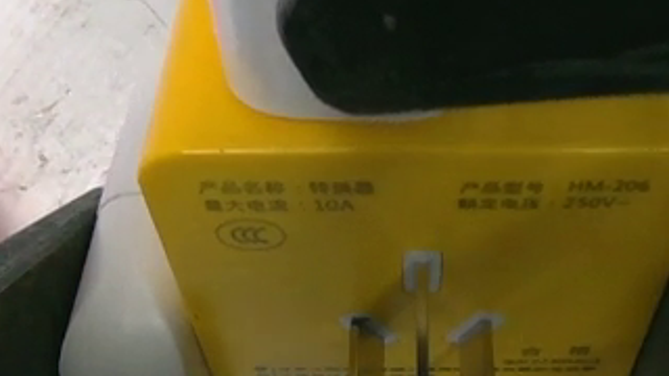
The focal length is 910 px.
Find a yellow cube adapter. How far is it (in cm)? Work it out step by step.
Position in the image: (469, 230)
Endpoints: (140, 178), (648, 317)
Size in pixels = sqrt((648 - 140)^2 + (317 - 178)^2) = 527 px
Physical size: about 6.5 cm
Depth = focal length * physical size / size in pixels = 910 * 6.5 / 527 = 11.2 cm
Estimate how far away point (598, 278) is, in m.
0.109
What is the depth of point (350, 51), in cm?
7.1
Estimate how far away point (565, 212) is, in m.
0.100
